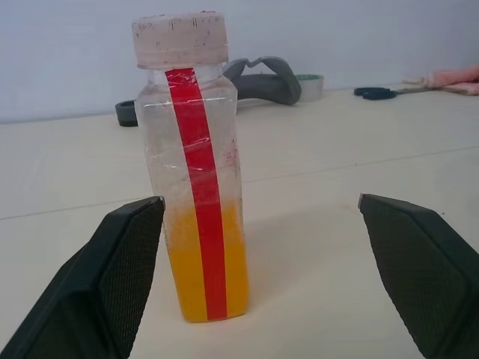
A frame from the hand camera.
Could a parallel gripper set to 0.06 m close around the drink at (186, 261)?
yes
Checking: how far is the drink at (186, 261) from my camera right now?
0.15 m
